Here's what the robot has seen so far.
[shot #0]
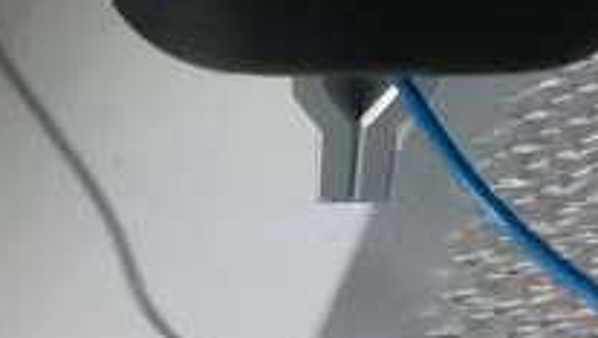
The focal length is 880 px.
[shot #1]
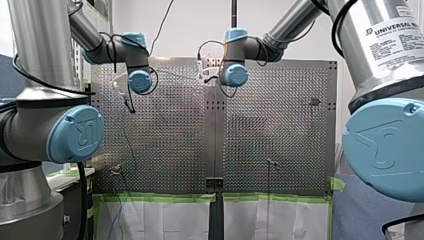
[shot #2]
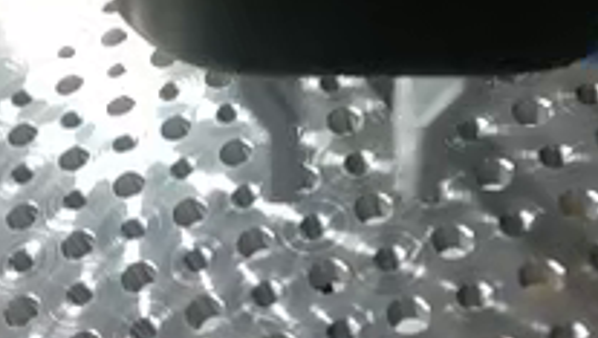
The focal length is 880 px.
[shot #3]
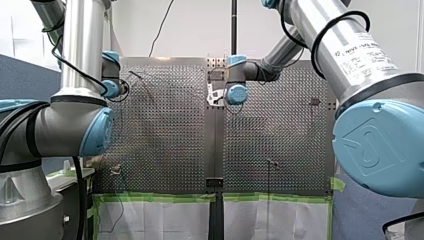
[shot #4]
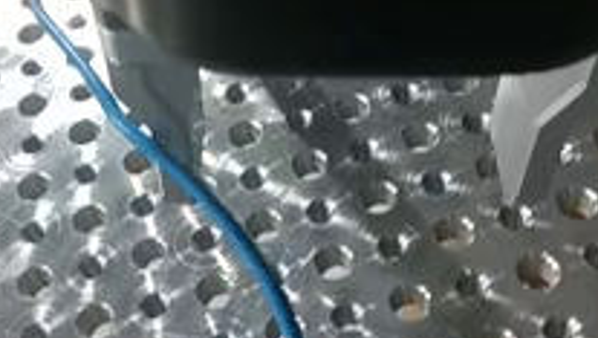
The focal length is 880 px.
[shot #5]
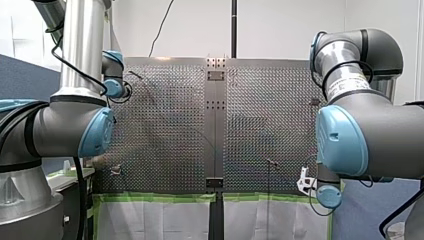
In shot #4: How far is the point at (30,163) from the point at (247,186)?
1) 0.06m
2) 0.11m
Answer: 1
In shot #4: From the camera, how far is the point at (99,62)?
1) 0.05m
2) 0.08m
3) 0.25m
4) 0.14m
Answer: 3
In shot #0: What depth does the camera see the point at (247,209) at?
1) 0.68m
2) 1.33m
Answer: 2
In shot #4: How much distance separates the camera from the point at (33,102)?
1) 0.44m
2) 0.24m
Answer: 2
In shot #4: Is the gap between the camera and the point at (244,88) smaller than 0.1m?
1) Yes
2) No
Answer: 2
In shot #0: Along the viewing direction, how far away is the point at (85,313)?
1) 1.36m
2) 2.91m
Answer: 1
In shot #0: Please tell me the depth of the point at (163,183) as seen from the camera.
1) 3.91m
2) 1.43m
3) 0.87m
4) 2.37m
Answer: 2
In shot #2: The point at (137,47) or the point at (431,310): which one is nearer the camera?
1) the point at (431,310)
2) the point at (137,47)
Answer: 1
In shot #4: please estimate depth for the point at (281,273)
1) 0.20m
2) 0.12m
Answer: 1
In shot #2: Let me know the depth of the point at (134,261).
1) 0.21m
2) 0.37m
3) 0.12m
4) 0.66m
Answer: 1
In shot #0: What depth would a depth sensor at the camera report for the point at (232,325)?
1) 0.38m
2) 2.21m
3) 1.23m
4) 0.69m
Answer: 3
